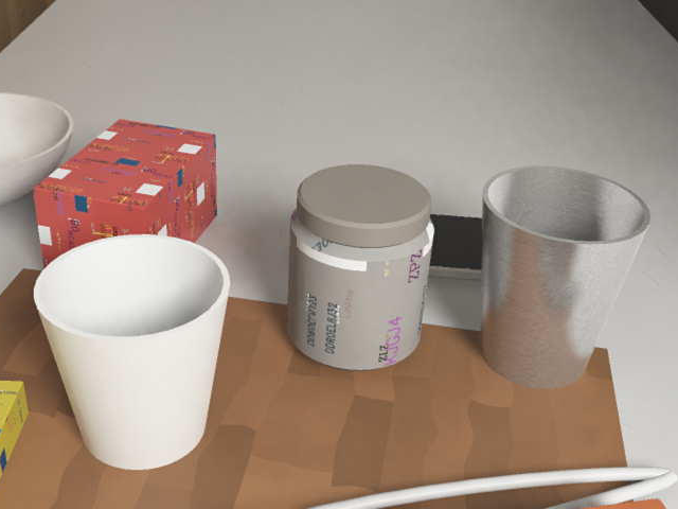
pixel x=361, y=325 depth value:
19.4 inches.
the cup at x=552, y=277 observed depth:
18.2 inches.
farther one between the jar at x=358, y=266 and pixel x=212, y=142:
Pixel x=212, y=142.
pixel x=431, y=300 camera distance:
23.0 inches.
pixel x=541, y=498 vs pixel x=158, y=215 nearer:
Pixel x=541, y=498.
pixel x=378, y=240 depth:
18.4 inches.
